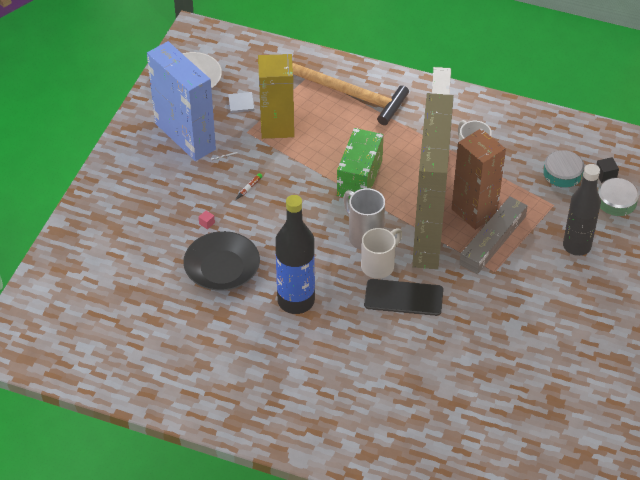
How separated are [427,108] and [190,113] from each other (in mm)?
525

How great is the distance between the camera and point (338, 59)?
3.58 meters

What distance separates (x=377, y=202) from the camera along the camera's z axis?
10.450 ft

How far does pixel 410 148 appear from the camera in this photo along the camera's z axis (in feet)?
11.14

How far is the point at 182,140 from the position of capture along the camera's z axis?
336.8 cm

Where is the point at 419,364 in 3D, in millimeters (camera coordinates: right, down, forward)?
(195, 244, 3022)

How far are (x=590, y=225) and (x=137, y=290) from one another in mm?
929

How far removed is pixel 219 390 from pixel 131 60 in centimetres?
209.3

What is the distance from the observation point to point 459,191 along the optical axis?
321.5 centimetres

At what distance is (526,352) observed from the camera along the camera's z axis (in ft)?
9.97

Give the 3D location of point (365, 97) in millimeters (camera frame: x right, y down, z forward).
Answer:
(102, -320, 3471)

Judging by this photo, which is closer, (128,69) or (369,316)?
(369,316)

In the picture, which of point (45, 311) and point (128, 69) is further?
point (128, 69)

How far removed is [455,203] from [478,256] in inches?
6.20

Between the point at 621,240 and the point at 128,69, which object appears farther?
the point at 128,69

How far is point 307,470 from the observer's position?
2868 millimetres

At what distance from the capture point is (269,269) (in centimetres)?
317.6
